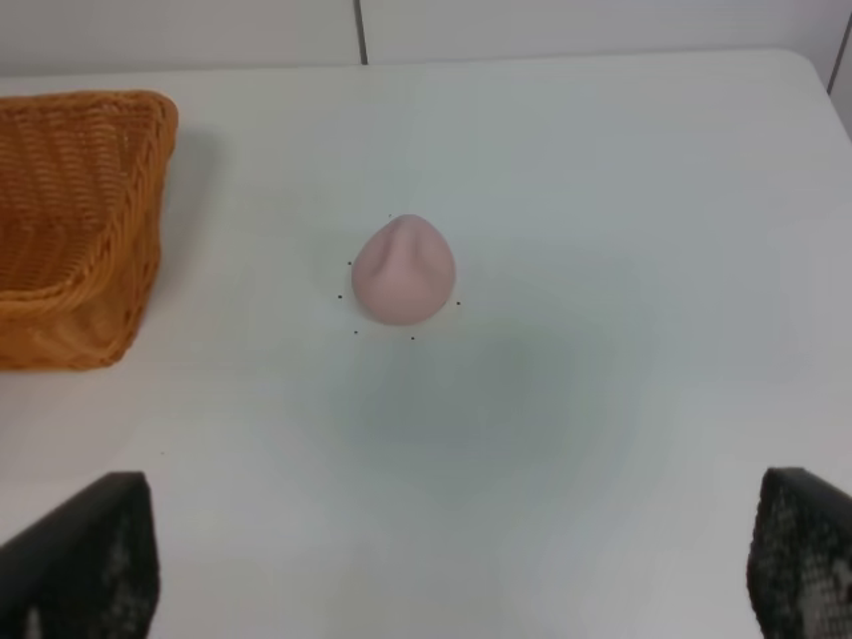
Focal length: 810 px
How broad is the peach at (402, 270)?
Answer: 68mm
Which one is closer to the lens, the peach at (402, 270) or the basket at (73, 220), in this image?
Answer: The peach
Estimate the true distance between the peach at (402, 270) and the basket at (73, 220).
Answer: 242mm
